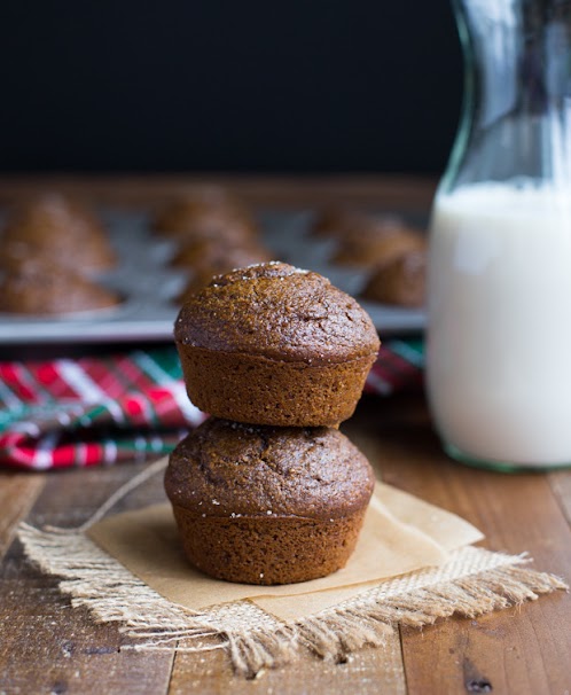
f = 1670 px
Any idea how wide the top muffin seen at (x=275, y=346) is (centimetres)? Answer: 6.9
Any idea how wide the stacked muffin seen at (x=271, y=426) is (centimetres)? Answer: 6.3
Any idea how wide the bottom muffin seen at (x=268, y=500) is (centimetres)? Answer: 6.8
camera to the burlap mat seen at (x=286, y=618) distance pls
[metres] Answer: 0.555
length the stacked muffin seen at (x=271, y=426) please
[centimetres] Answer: 11.0
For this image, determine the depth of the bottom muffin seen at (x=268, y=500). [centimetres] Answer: 56.9
